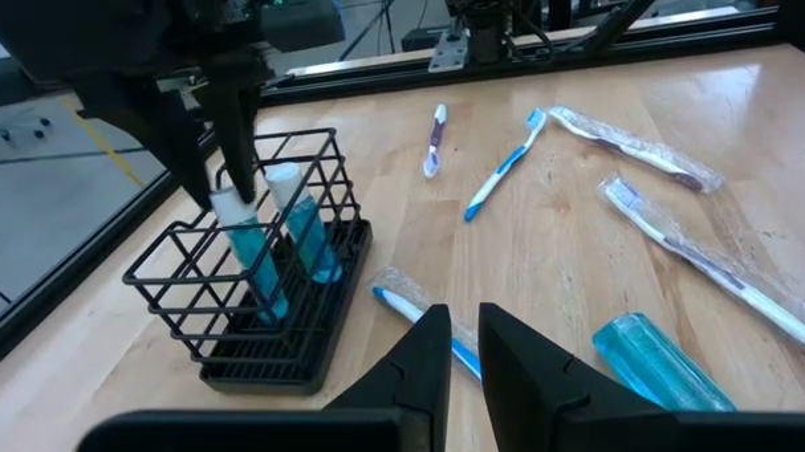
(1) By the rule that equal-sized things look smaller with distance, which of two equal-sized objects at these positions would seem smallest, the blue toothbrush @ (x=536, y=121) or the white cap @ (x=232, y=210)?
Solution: The blue toothbrush
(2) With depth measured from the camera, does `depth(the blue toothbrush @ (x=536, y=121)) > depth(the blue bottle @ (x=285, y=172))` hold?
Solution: Yes
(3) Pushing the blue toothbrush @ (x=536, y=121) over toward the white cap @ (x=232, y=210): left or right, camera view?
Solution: Left
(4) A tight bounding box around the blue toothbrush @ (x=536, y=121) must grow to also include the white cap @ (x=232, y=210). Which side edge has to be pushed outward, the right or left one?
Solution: Left
